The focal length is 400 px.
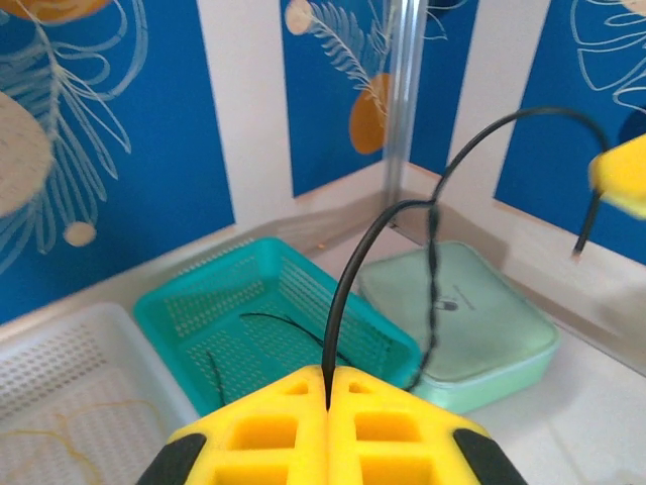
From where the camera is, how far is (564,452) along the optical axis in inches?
19.91

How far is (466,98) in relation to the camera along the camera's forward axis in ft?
2.355

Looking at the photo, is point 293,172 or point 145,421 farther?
point 293,172

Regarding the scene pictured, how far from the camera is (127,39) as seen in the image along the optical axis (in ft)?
1.524

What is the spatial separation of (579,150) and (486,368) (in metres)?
0.373

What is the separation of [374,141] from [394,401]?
813mm

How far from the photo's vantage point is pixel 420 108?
802 millimetres

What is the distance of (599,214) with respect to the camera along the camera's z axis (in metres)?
0.624

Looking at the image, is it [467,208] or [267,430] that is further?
[467,208]

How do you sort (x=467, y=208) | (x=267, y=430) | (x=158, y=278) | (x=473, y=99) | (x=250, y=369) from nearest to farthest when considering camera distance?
1. (x=267, y=430)
2. (x=250, y=369)
3. (x=158, y=278)
4. (x=473, y=99)
5. (x=467, y=208)

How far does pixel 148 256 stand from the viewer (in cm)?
61.5

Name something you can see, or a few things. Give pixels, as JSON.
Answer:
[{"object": "cable", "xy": [340, 294]}]

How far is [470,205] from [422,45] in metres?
0.321

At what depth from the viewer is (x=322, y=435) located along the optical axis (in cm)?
6.4

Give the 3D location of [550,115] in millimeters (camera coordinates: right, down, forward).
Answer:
(359, -199, 622)

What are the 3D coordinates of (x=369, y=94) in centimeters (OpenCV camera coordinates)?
(9.0, -28.5, 76.7)

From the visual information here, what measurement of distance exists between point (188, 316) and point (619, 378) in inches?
26.34

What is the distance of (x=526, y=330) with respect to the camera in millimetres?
550
